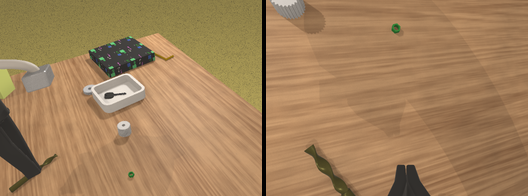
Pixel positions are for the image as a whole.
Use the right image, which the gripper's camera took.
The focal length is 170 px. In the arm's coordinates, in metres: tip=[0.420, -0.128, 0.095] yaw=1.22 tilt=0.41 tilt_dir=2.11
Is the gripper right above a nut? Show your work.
Nut: at (397, 26)
Where the gripper would land: (389, 160)
Gap right in the image ≈ 0.006 m
Gap up in the image ≈ 0.160 m
Image right, in the arm's axes = (cos(yaw), sin(yaw)) = (cos(1.22), sin(1.22)) = (0.344, 0.939)
Image up, in the arm's axes = (-sin(yaw), cos(yaw)) = (-0.939, 0.344)
Move = gap right × image right + gap up × image up = 0.006 × (0.344, 0.939) + 0.160 × (-0.939, 0.344) = (-0.148, 0.061) m
Target = tip + move = (0.420, -0.128) + (-0.148, 0.061) = (0.272, -0.067) m
Length of the move = √((-0.148)² + 0.061²) = 0.160 m
Lined up (within 0.02 m)? 0.160 ≥ 0.02, so no
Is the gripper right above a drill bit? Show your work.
Drill bit: at (328, 172)
Where the gripper would land: (389, 160)
Gap right in the image ≈ -0.064 m
Gap up in the image ≈ -0.005 m
Image right, in the arm's axes = (cos(yaw), sin(yaw)) = (cos(1.22), sin(1.22)) = (0.344, 0.939)
Image up, in the arm's axes = (-sin(yaw), cos(yaw)) = (-0.939, 0.344)
Move = gap right × image right + gap up × image up = -0.064 × (0.344, 0.939) + (-0.005) × (-0.939, 0.344) = (-0.017, -0.062) m
Target = tip + move = (0.420, -0.128) + (-0.017, -0.062) = (0.403, -0.190) m
Length of the move = √((-0.017)² + (-0.062)²) = 0.064 m
Lined up (within 0.02 m)? 0.064 ≥ 0.02, so no
